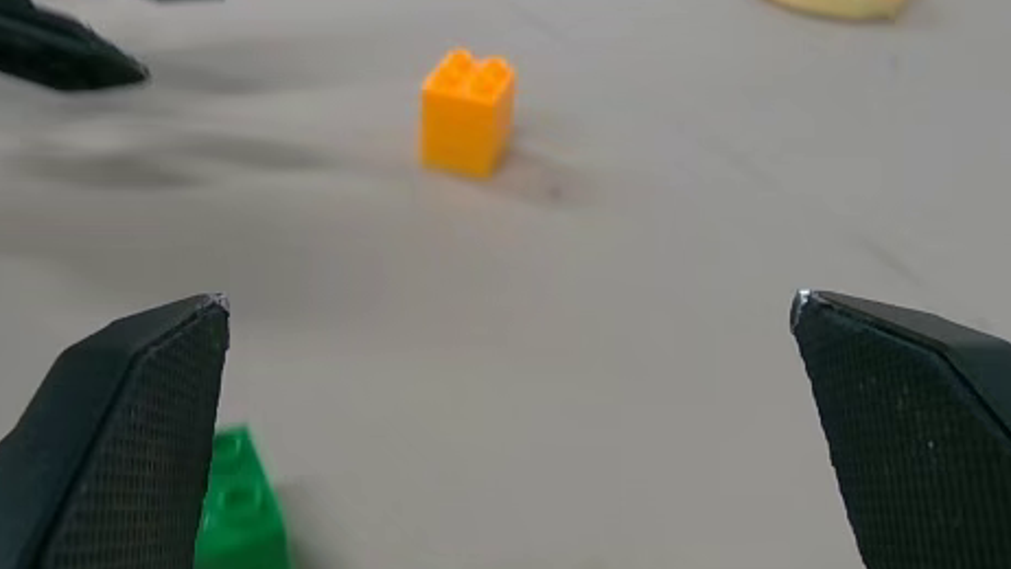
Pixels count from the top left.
1. How wide does the hand have to open to take the orange cube at column 469, row 110?
1.4 inches
2. Which is nearer in depth, the orange cube at column 469, row 110 or the green cube at column 230, row 511?
the green cube
3. How far apart, point to point, are the orange cube at column 469, row 110 and the green cube at column 230, row 511?
7.6 inches
